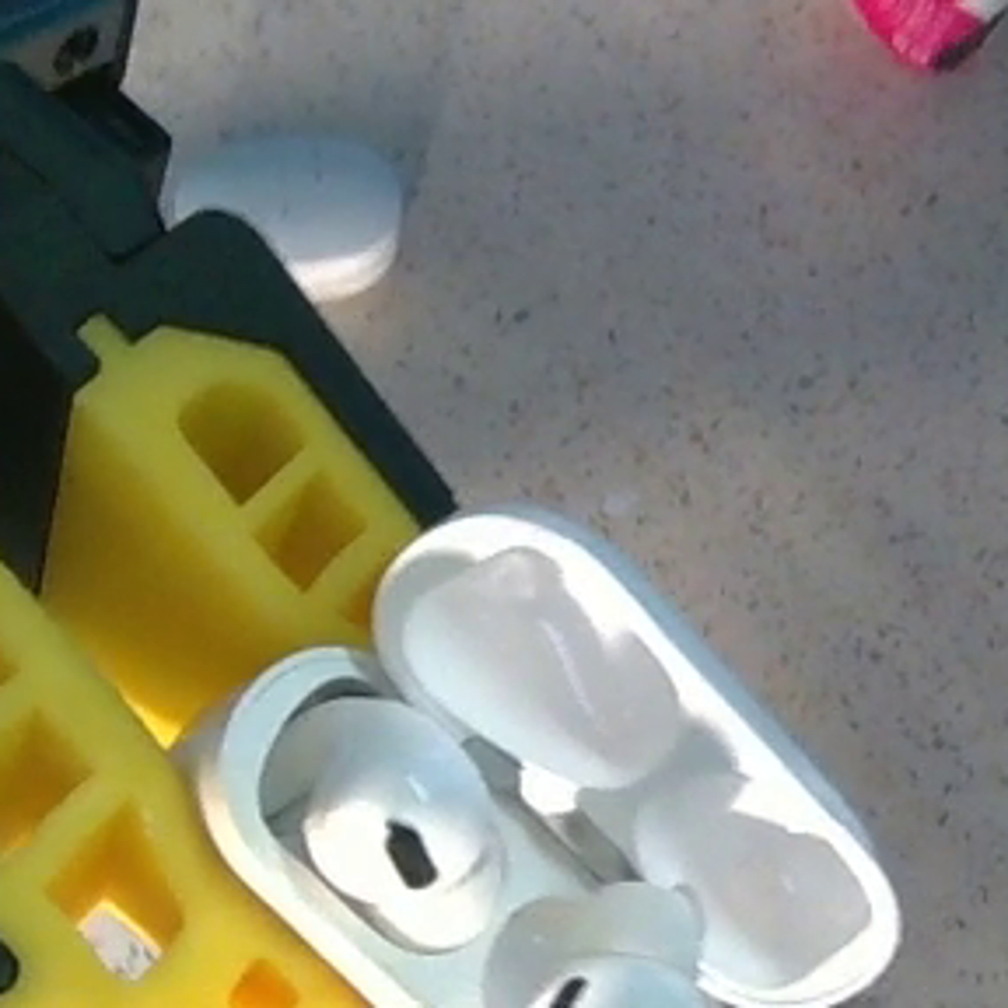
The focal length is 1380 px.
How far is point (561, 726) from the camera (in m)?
0.122
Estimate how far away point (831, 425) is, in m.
0.405
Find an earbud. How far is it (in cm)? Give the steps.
Position in the image: (404, 820)
Edge pixels: (402, 705), (402, 943)
Apparent span = 943 - 705 = 238 px
Real span: about 2.0 cm
Distance from the camera = focal length * real span / apparent span = 1380 * 2.0 / 238 = 11.6 cm
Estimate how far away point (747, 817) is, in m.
0.125
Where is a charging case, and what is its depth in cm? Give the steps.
Position in the image: (677, 848)
Edge pixels: (370, 999), (740, 688)
Apparent span = sqrt((740 - 370)^2 + (999 - 688)^2) = 483 px
Real span: about 4.1 cm
Distance from the camera = focal length * real span / apparent span = 1380 * 4.1 / 483 = 11.7 cm
